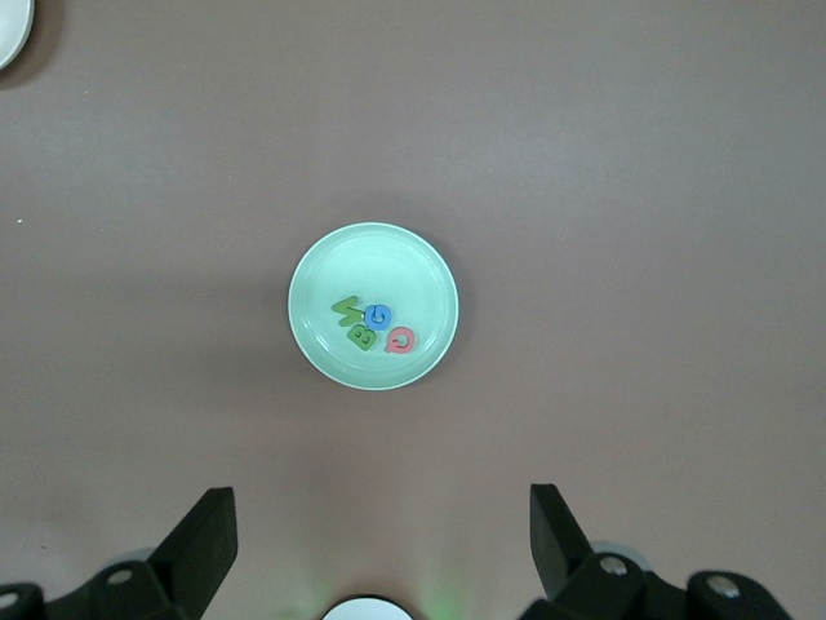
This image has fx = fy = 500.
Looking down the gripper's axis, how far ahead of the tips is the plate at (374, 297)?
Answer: 443 mm.
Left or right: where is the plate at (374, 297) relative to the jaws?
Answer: Left.
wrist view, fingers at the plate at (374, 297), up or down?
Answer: Up.
